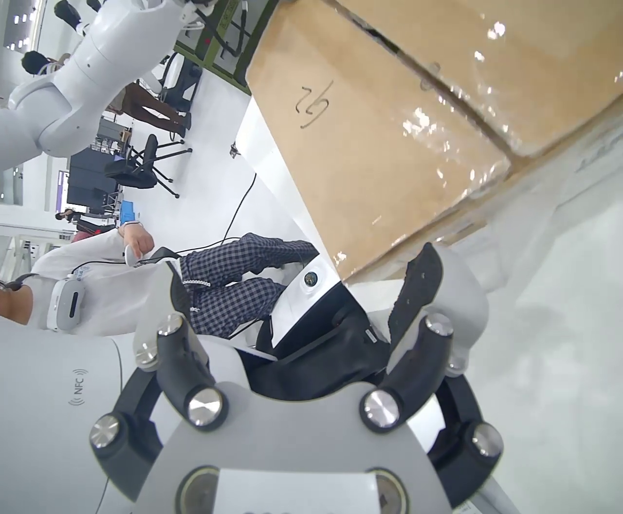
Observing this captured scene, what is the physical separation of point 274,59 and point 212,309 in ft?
2.547

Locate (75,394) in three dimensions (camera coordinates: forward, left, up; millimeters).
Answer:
(210, 222, -144)

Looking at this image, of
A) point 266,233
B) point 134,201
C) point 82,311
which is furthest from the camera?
point 134,201

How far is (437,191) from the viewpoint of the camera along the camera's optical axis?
12.2 cm

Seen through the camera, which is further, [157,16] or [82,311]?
[82,311]

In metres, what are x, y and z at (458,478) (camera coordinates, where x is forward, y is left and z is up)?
(0.052, -0.040, -0.058)

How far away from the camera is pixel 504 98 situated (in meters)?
0.095

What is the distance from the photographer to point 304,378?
2.177ft

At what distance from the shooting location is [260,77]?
10.47 inches

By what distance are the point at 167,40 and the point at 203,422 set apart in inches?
17.84

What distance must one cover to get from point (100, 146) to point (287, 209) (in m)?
5.411

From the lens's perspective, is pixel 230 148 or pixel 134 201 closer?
pixel 230 148

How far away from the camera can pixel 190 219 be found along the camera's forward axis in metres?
2.403

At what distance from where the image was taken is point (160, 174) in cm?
287.1

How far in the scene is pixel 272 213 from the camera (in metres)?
1.454

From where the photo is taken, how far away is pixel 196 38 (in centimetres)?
142.5

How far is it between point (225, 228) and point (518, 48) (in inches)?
74.85

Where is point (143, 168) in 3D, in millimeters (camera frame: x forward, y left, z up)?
(2417, 1686, 856)

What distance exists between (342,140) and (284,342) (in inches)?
29.12

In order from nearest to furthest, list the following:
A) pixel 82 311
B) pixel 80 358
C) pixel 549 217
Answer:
pixel 549 217, pixel 80 358, pixel 82 311

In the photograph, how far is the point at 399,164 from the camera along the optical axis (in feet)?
0.451

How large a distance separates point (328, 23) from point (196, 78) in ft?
10.430
